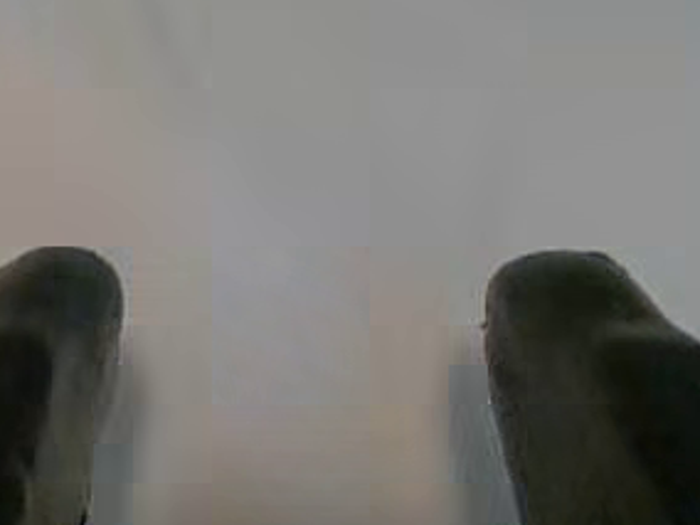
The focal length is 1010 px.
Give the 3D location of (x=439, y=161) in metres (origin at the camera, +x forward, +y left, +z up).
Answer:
(0.159, -0.014, 0.016)

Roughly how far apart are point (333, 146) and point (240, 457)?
5.6 cm

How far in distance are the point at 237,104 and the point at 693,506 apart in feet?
0.361

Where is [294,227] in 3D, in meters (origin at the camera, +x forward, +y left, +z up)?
(0.148, 0.008, 0.005)

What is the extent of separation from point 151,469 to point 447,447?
0.119 ft

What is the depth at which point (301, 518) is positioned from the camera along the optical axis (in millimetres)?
118

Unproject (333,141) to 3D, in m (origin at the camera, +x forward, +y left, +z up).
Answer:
(0.160, 0.003, 0.019)

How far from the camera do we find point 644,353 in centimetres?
8.1

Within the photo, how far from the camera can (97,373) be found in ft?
0.303

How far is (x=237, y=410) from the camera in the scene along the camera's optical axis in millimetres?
127

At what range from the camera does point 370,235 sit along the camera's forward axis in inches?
5.88

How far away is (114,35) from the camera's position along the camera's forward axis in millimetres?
167

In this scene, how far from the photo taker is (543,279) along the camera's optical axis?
99mm

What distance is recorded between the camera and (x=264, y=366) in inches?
5.20

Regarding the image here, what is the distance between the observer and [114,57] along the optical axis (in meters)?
0.164
